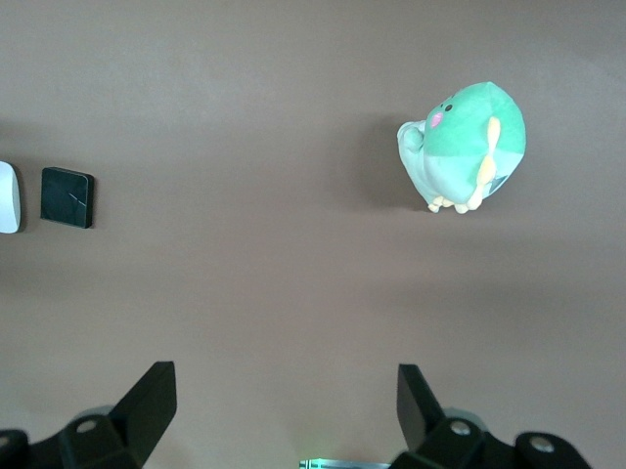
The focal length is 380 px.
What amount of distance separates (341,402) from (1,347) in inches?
23.41

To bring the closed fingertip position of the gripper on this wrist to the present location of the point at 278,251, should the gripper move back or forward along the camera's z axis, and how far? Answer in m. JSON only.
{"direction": "forward", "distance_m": 0.428}

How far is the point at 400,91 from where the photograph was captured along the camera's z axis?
534 mm

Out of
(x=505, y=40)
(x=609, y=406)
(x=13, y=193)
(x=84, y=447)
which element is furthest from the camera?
(x=609, y=406)

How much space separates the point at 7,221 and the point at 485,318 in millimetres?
762

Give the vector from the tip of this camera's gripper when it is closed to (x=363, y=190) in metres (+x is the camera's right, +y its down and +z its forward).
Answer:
(0.082, -0.129, 0.403)

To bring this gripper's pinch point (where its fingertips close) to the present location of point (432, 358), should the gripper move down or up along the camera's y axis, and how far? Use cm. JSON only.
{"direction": "down", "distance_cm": 14.0}

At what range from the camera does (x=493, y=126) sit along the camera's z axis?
0.376 meters

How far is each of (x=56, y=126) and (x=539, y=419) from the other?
906 mm

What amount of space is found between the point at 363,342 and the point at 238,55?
18.74 inches

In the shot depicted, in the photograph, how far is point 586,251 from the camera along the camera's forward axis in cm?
57.0

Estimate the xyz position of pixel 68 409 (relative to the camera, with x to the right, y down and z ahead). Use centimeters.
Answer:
(-44.2, 31.2, 67.2)

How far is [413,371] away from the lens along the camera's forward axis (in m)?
0.136

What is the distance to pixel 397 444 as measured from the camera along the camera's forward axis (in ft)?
2.156

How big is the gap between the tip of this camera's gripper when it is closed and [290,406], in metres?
0.540

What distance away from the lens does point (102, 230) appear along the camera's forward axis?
0.597 metres

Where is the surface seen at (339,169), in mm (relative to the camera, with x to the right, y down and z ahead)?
(36, -99, 562)

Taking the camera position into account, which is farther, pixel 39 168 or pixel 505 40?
pixel 39 168

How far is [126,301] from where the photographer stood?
2.037 feet

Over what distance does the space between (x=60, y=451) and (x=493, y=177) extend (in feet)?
1.312

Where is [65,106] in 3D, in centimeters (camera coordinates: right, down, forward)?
(-37.3, -19.2, 55.8)

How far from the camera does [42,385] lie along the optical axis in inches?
26.09

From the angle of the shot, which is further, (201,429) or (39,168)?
(201,429)

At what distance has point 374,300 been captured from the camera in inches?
23.65

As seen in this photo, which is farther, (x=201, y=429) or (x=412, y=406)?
(x=201, y=429)

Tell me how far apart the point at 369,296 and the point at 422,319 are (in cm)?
9.3

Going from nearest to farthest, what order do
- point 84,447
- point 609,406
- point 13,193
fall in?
point 84,447 < point 13,193 < point 609,406
